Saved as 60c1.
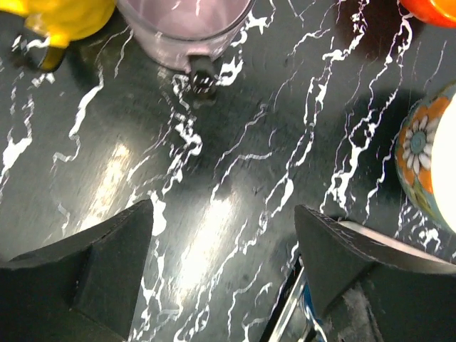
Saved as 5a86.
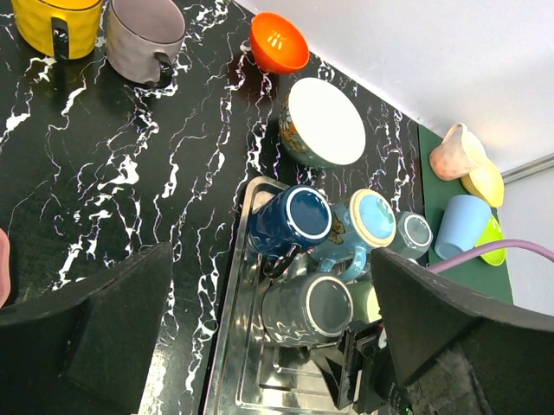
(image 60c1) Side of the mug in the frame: right.
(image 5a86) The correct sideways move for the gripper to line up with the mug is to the left.
